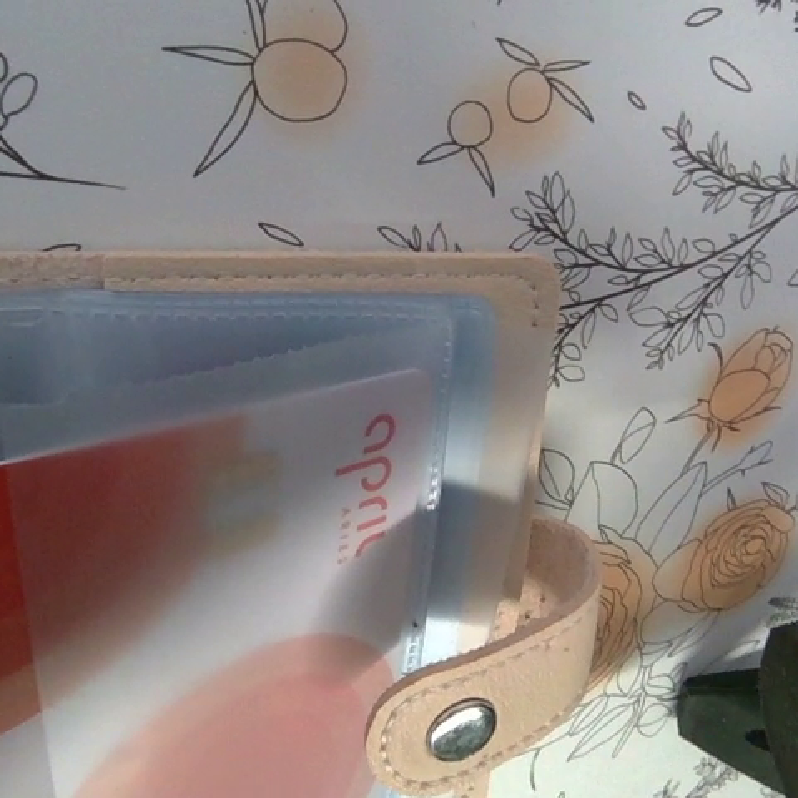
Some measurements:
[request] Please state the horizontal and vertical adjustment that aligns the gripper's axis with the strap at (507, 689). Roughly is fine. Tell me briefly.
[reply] Slide 1 cm right and 0 cm down.
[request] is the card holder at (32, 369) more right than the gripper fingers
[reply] No.
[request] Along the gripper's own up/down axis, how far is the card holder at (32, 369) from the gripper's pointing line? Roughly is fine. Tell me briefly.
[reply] 4 cm up in the tool frame.
